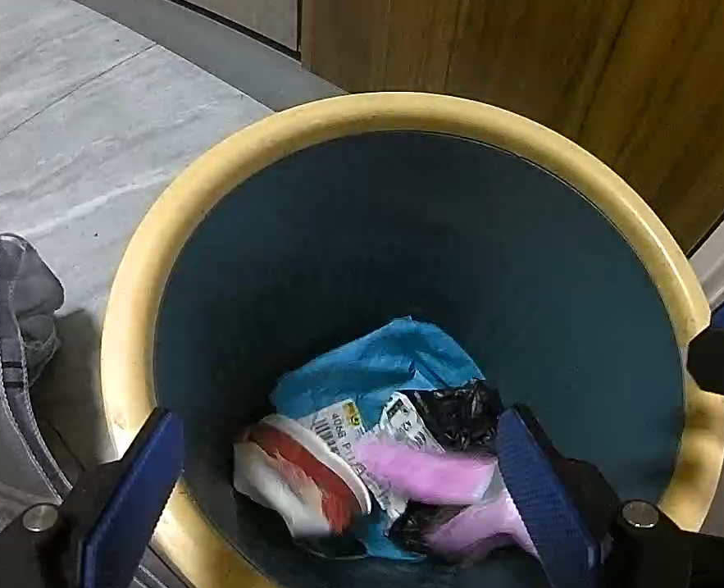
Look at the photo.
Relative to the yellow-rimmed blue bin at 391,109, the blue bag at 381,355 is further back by 10.6 centimetres.
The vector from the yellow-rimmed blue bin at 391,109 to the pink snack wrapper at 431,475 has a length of 18.8 centimetres.
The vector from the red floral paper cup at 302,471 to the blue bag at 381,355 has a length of 10.3 centimetres.
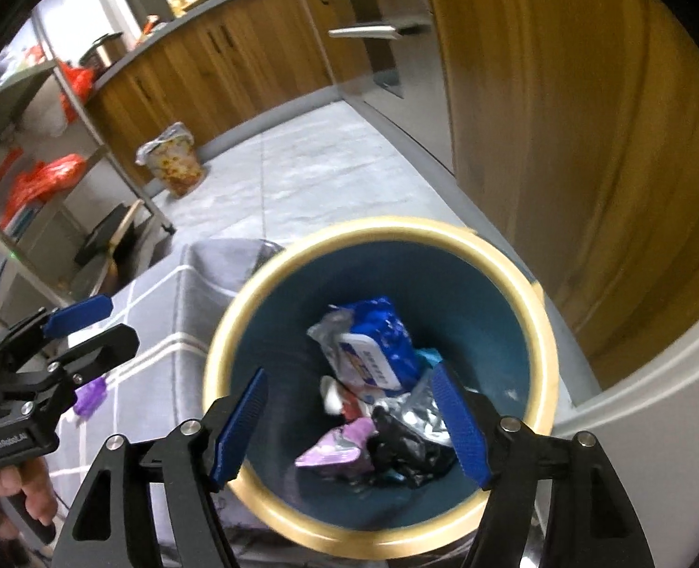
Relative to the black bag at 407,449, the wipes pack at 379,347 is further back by 5.5 centimetres.
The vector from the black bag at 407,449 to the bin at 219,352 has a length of 19.5 centimetres.
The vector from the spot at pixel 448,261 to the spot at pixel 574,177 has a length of 16.3 centimetres.
